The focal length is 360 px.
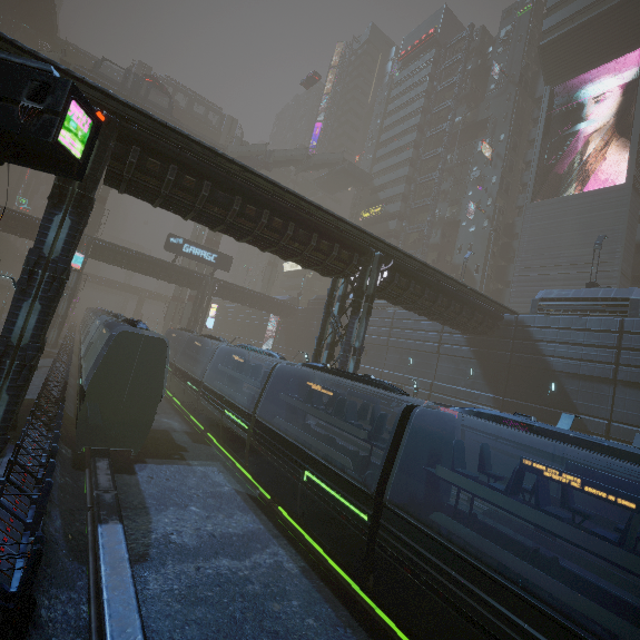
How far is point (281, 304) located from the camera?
49.5 m

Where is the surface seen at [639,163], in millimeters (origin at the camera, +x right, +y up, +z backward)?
(29404, 14509, -32515)

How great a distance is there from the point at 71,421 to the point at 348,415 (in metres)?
15.6

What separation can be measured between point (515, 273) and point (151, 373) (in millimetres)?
37148

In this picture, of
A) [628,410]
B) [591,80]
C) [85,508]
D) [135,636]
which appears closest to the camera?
[135,636]

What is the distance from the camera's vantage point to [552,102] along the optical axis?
4169 cm

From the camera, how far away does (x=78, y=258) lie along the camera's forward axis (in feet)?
97.1

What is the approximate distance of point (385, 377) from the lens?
113 feet

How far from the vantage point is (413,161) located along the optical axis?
2195 inches

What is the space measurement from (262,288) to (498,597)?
66.3 meters

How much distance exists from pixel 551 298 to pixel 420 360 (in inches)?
444

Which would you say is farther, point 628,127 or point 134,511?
point 628,127

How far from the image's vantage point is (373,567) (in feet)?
31.1

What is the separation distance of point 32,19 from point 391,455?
7161 centimetres

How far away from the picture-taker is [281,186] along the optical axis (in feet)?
48.3

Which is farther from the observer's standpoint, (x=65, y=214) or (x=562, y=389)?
(x=562, y=389)

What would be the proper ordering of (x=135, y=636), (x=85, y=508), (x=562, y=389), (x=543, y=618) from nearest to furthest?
(x=543, y=618) → (x=135, y=636) → (x=85, y=508) → (x=562, y=389)

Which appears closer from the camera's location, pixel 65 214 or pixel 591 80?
pixel 65 214

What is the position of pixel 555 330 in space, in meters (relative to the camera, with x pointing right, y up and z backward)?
(15.49, -0.61, -23.47)

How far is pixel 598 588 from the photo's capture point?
25.5 ft

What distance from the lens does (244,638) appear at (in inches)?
328

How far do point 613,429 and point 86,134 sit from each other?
26378mm

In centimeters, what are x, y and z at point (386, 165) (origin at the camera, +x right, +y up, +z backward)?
(1124, 2614, -5923)
